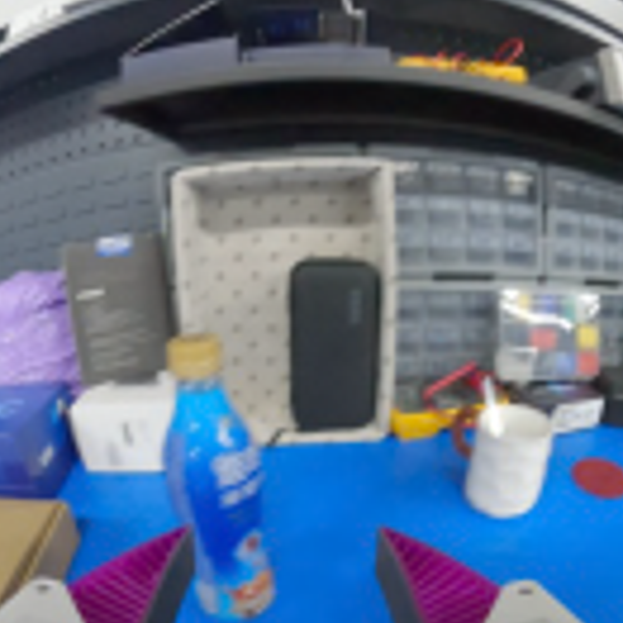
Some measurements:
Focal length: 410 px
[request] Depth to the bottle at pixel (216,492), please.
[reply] Looks like 211 millimeters.
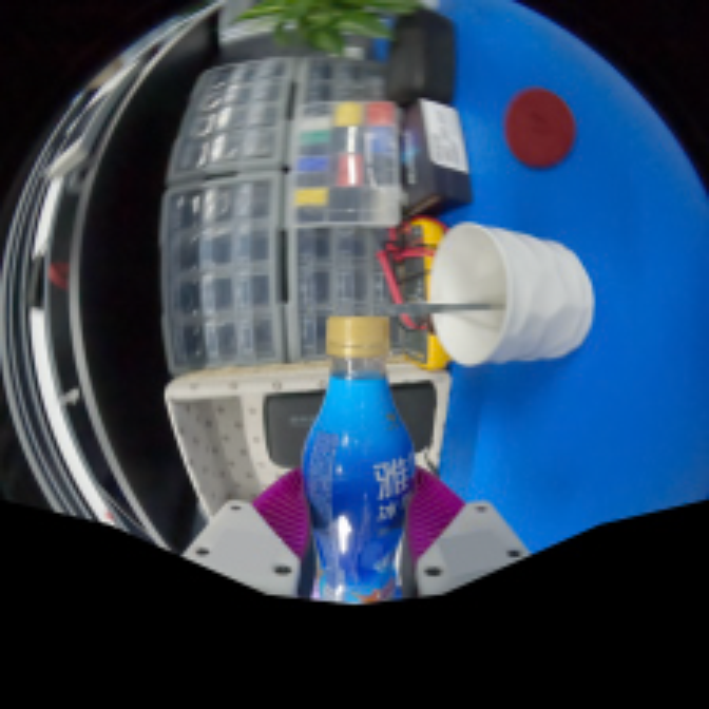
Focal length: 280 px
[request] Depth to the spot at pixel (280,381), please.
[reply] Looks like 289 millimeters.
